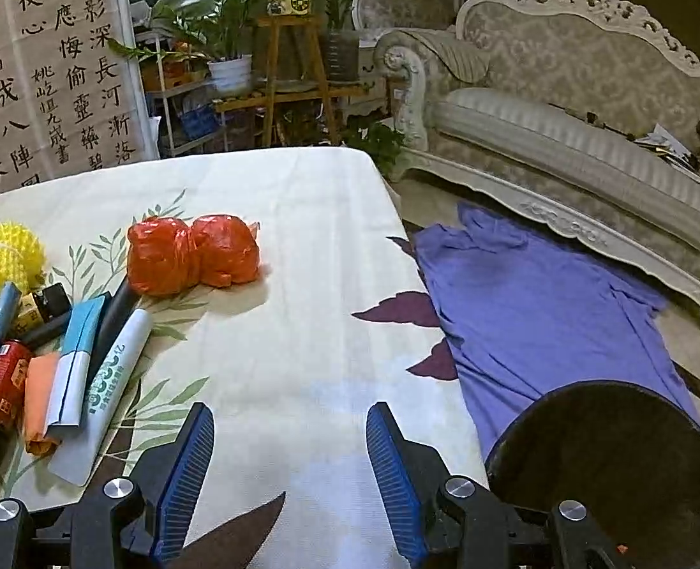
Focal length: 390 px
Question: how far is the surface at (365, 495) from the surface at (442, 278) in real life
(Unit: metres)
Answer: 1.145 m

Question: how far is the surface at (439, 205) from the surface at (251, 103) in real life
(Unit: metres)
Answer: 0.862 m

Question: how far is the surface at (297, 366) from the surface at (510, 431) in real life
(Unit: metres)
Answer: 0.152 m

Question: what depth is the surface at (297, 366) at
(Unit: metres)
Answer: 0.182 m

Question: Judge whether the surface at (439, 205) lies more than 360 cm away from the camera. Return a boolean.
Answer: False

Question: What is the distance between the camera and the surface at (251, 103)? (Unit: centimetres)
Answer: 119.9 cm

